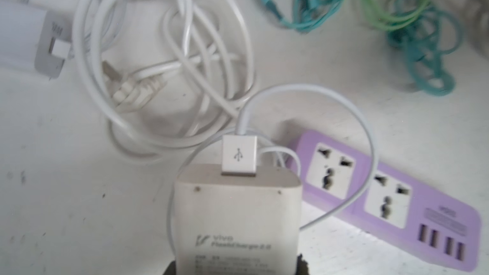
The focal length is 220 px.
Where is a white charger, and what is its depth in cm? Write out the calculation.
Position in the image: (236, 225)
Edges: (174, 247), (296, 257)
Span in pixels = √((296 - 174)² + (257 - 247)²) = 122 px
True span ≈ 4.3 cm
Distance from the camera = focal length × true span / span in pixels = 220 × 4.3 / 122 = 7.8 cm
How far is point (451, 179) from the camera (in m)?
0.212
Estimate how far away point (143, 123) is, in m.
0.197
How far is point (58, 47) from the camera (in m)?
0.187
